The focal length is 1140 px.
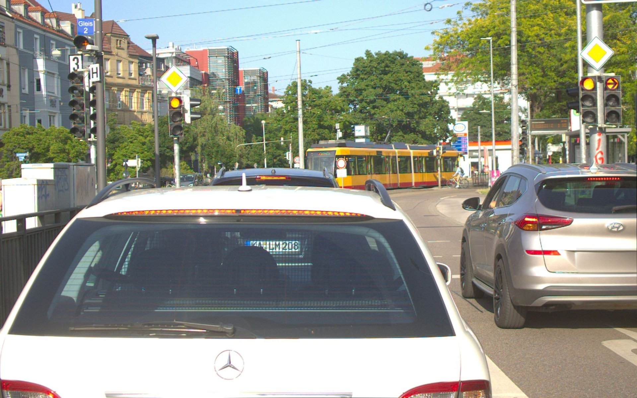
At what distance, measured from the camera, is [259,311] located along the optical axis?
3328mm

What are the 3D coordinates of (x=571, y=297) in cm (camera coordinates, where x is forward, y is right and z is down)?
(1037, 233, 93)

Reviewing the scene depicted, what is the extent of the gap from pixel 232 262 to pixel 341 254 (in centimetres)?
37

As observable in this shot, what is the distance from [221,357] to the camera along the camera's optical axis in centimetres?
327

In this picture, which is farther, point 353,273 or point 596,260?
point 596,260

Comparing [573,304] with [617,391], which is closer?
[617,391]

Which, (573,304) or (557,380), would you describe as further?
(573,304)

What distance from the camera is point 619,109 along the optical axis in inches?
2859

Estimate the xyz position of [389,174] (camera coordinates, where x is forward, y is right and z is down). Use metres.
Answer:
(76.96, 4.95, -1.38)

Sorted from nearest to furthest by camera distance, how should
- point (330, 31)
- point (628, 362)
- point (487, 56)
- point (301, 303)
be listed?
point (301, 303), point (628, 362), point (330, 31), point (487, 56)

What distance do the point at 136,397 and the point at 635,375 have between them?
6.33 m

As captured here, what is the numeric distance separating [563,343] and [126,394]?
766 cm

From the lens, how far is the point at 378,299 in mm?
3709

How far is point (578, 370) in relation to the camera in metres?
9.11

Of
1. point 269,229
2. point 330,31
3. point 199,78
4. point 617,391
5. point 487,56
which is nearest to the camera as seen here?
point 269,229

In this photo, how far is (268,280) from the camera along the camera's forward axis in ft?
10.8

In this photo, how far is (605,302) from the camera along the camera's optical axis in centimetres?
1033

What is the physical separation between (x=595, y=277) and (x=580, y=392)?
8.18 ft

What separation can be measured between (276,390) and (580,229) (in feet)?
24.6

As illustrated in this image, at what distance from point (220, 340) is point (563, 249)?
757cm

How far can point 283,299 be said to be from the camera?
343 cm

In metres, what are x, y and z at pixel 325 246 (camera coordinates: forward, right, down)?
(3.65, 0.03, 0.16)

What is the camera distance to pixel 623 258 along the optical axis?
10.5 meters
